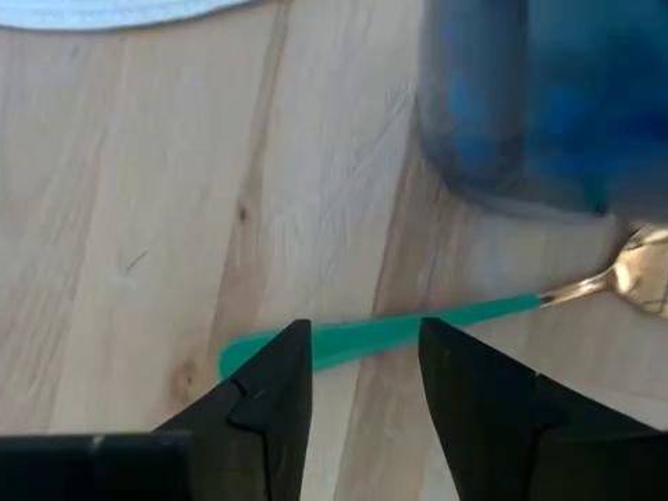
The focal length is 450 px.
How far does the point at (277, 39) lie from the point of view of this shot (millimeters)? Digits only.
135
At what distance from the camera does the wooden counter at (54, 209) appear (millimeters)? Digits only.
140
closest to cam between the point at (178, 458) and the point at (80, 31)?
point at (178, 458)
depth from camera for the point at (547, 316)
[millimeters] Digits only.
131
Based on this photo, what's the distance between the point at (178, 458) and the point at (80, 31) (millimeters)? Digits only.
150
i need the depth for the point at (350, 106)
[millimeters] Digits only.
134
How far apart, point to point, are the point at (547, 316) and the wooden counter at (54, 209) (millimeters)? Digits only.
154
